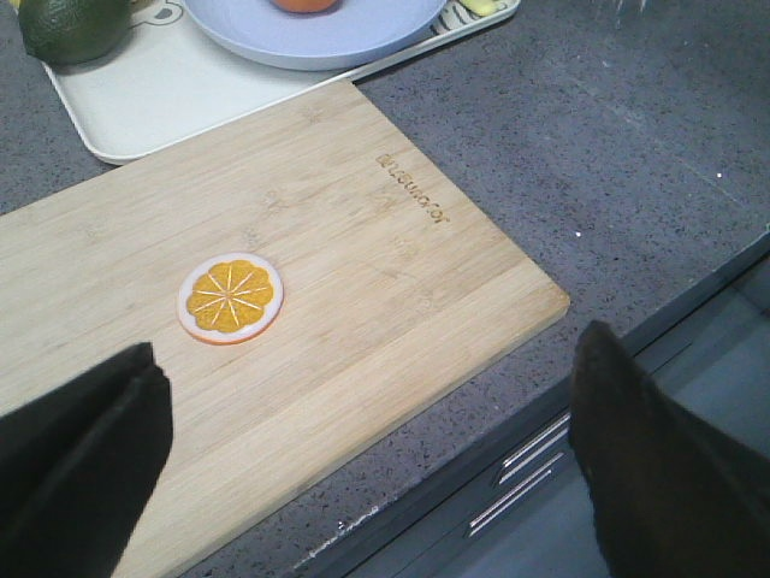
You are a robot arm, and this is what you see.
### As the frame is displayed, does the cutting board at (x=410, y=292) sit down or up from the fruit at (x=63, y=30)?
down

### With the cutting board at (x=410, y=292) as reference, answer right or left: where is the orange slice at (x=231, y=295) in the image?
left

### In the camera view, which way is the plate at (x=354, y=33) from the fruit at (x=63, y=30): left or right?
right

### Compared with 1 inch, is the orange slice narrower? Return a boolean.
False

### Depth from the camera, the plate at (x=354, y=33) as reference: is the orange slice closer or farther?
closer

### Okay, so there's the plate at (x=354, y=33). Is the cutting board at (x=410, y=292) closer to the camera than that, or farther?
closer

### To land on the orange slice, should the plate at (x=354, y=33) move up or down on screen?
down

